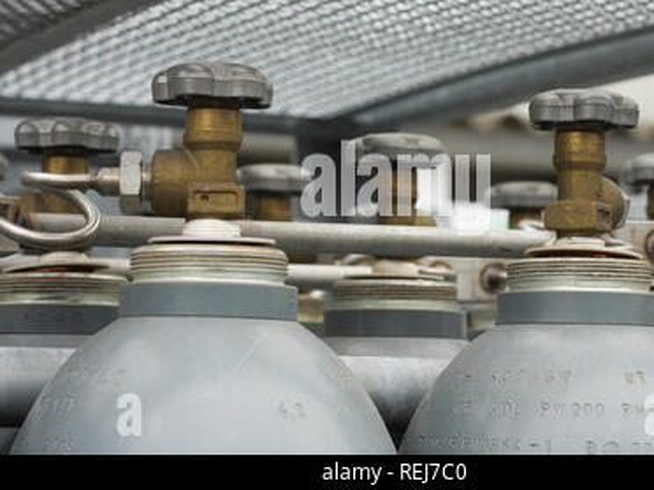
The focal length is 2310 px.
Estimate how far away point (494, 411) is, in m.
1.29
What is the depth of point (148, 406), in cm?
118.4
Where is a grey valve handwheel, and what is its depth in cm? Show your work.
Pixel: (211, 85)
Edge pixels: (152, 83), (271, 86)
Size in the image = √((271 − 152)² + (86 − 83)²) = 119 px
Physical size ≈ 6.9 cm
Distance = focal length × physical size ÷ size in the image = 2310 × 6.9 ÷ 119 = 133.9 cm
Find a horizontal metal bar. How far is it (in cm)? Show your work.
Pixel: (322, 237)
Edge pixels: (34, 223), (547, 241)
Size in the image = √((547 − 34)² + (241 − 223)²) = 513 px
Physical size ≈ 33.8 cm
Distance = focal length × physical size ÷ size in the image = 2310 × 33.8 ÷ 513 = 152.2 cm
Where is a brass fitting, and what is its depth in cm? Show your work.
Pixel: (204, 139)
Edge pixels: (188, 218), (220, 64)
Size in the image = √((220 − 188)² + (218 − 64)²) = 157 px
Physical size ≈ 9.2 cm
Distance = focal length × physical size ÷ size in the image = 2310 × 9.2 ÷ 157 = 135.4 cm
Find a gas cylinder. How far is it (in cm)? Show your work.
Pixel: (203, 317)
Edge pixels: (203, 64), (203, 450)
Size in the image = 450 − 64 = 386 px
Physical size ≈ 20.4 cm
Distance = focal length × physical size ÷ size in the image = 2310 × 20.4 ÷ 386 = 122.1 cm
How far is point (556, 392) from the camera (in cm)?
126.9
